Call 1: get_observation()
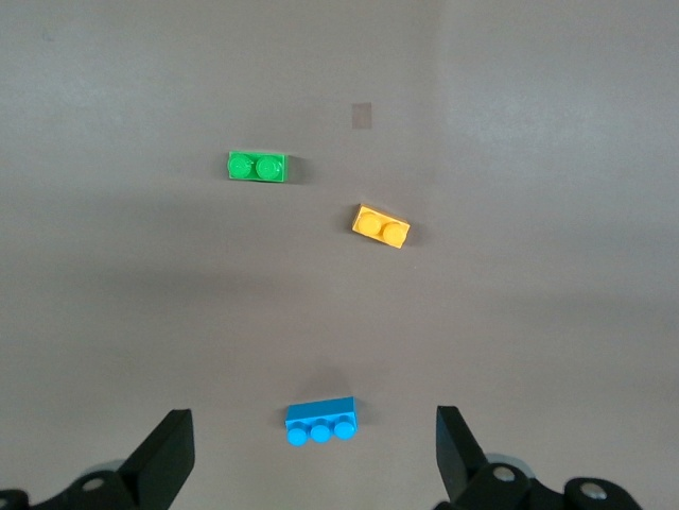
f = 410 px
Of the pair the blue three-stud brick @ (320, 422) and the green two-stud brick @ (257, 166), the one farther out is the blue three-stud brick.
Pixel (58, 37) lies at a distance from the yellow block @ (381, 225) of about 43.5 centimeters.
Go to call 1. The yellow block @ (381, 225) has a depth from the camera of 49.0 centimeters.
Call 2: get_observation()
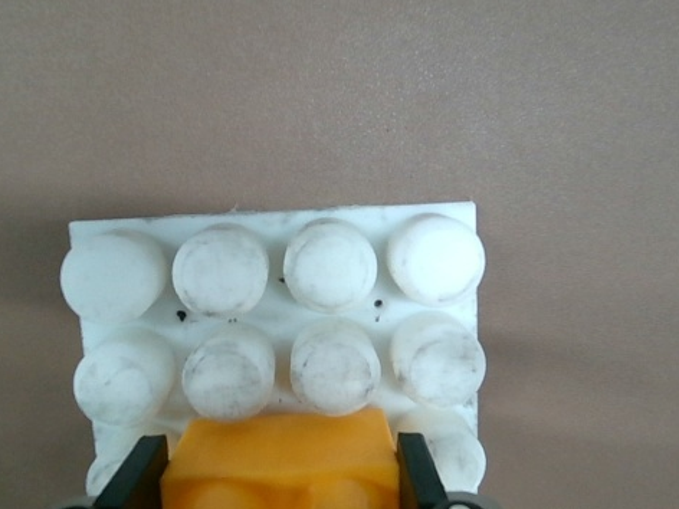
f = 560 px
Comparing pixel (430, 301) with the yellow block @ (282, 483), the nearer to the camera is the yellow block @ (282, 483).
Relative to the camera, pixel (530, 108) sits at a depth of 18.3 centimeters.
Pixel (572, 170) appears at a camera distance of 18.7 centimeters.
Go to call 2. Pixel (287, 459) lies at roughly 14.7 centimeters from the camera.
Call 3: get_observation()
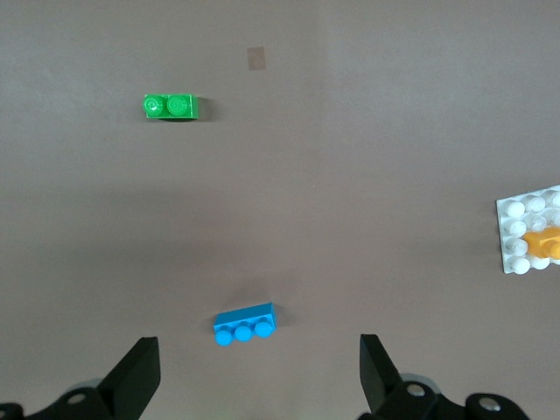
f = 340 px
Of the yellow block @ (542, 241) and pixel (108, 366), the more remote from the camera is pixel (108, 366).
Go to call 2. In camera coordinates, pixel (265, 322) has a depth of 17.5 centimeters.
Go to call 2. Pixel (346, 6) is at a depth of 17.3 centimeters.
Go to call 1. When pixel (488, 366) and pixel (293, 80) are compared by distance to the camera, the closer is pixel (293, 80).
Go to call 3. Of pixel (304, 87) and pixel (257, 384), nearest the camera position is pixel (304, 87).
